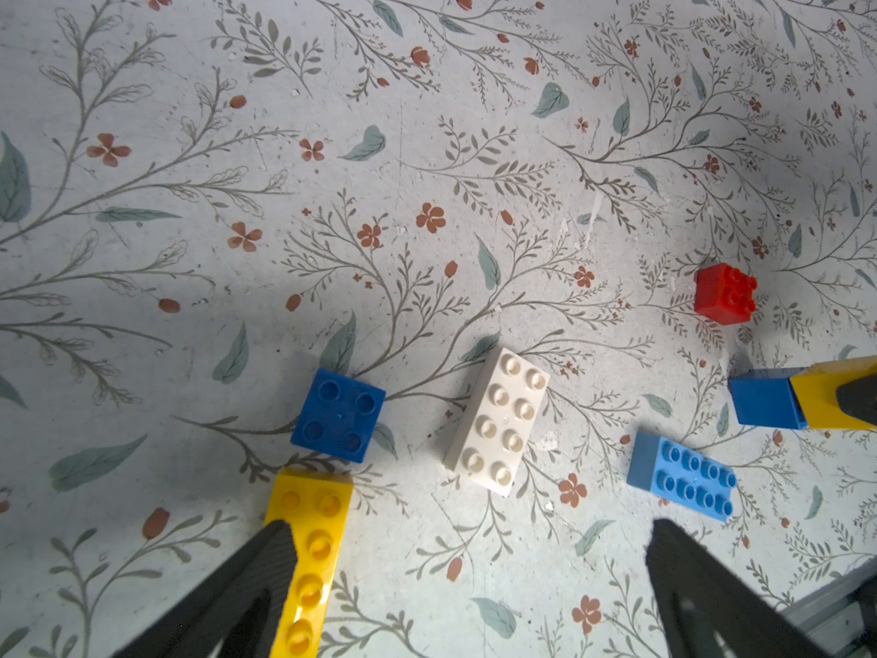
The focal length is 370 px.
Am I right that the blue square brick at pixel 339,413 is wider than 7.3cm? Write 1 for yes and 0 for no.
0
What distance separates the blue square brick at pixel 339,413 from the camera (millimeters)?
Its depth is about 162mm.
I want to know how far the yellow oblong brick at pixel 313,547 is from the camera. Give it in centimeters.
Estimated at 14.9cm.
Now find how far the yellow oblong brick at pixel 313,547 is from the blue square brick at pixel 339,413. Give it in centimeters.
That's roughly 5.0cm.
